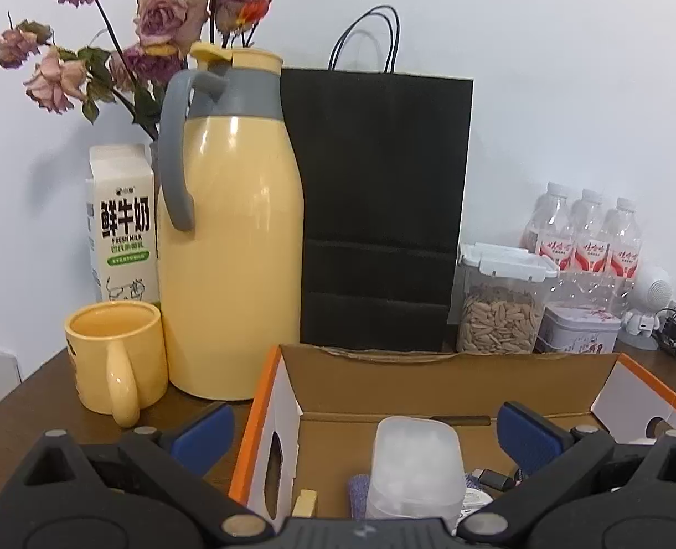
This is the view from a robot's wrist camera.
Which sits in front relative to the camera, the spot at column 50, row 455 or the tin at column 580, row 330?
The spot at column 50, row 455
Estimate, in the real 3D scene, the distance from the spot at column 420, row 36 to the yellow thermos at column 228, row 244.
408mm
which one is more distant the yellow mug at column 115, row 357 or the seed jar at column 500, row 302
The seed jar
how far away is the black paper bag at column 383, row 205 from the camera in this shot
457mm
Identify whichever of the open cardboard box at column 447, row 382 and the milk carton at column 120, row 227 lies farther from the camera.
The milk carton
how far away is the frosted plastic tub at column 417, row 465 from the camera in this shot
172mm
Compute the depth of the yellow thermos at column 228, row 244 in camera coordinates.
327mm
